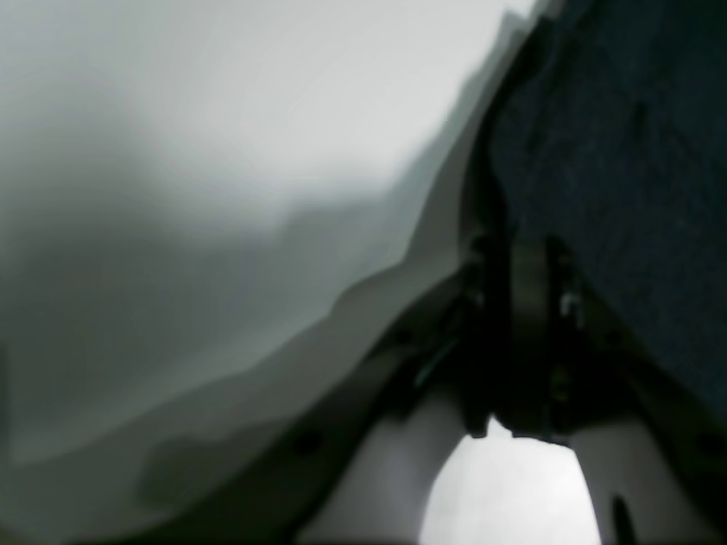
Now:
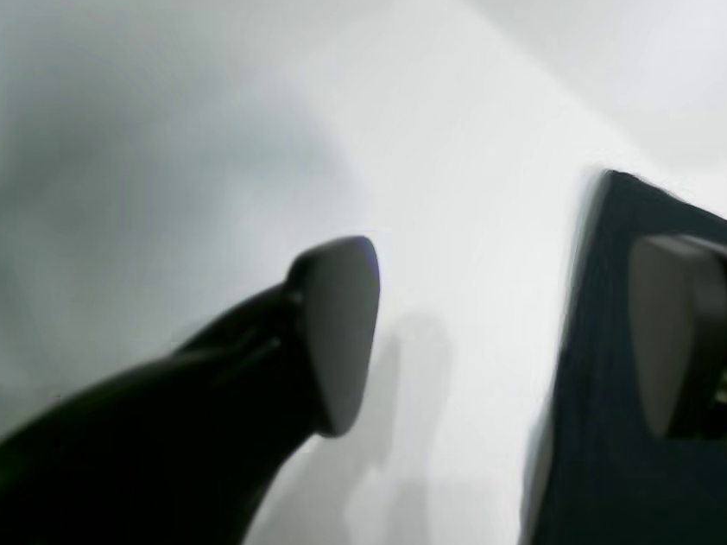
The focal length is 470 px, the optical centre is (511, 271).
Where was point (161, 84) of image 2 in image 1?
out of view
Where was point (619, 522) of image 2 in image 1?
[722, 17]
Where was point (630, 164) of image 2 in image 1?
out of view
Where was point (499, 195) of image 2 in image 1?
out of view
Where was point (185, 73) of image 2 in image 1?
out of view
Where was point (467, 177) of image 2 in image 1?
out of view
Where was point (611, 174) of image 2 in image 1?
out of view
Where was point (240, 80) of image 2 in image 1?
out of view
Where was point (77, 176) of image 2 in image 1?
out of view
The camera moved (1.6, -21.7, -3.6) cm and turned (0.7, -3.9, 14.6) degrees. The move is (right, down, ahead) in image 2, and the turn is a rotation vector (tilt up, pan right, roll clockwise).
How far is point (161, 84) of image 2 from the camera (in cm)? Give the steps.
Match in image 1: out of view, so can't triangulate
Depth ≈ 19.4 cm
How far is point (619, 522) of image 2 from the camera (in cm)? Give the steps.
Match in image 1: (722, 17)
Lens distortion: small
Without the rotation = (722, 17) rotated by (-0.7, 3.9, -14.6) degrees = (687, -33)
Parallax in y = -33 - 522 = -555 px
Pixels from centre = -33 - 271 = -304 px
Depth = (focal length × move down - pixels from centre × move ahead) / parallax = (470 × (-21.7) - (-304) × (-3.6)) / (-555) = (-10199 - 1094.4) / (-555) = -11293.4 / (-555) = 20.3 cm
